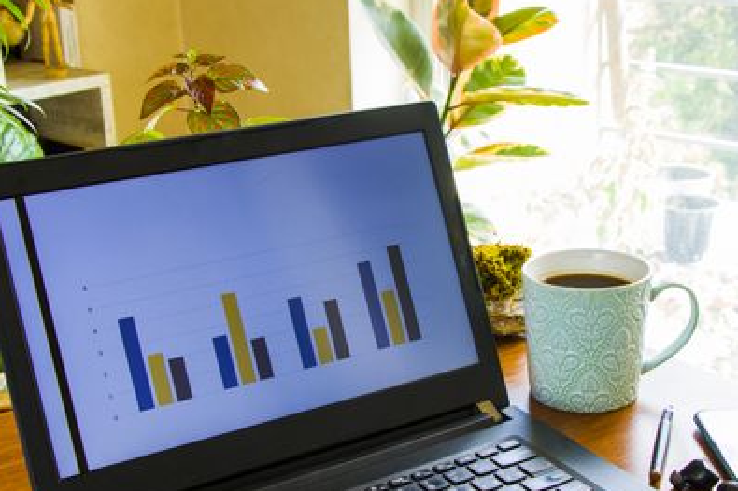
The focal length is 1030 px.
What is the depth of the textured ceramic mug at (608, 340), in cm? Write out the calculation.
Edge pixels: (524, 324), (698, 324)
Physical size parallel to the image plane: about 15.4 cm
Apparent size = 698 - 524 = 174 px
Depth = focal length * physical size / apparent size = 1030 * 15.4 / 174 = 91.2 cm
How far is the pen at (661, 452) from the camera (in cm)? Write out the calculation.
Edge pixels: (669, 406), (653, 487)
Physical size parallel to the image plane: about 6.8 cm
Apparent size = sqrt((669 - 653)^2 + (487 - 406)^2) = 83 px
Depth = focal length * physical size / apparent size = 1030 * 6.8 / 83 = 84.4 cm
